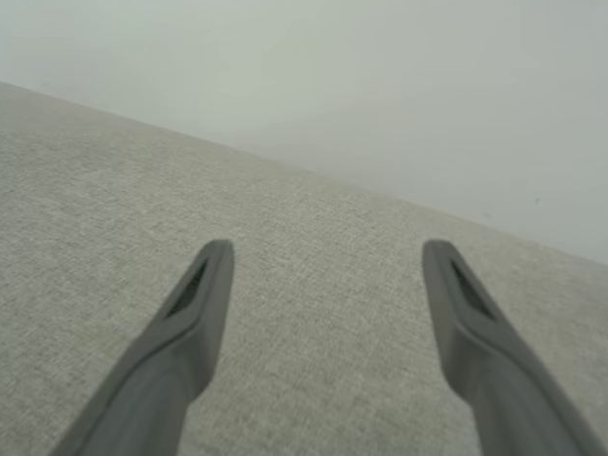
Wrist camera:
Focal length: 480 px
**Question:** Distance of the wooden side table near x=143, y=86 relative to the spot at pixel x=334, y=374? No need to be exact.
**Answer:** I can't find the wooden side table in this picture.

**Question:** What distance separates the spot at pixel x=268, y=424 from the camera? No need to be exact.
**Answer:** 14 centimetres

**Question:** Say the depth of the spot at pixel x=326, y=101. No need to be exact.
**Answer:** 51 centimetres

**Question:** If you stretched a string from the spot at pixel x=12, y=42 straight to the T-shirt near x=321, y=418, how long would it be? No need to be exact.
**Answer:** I can't spot any T-shirt.

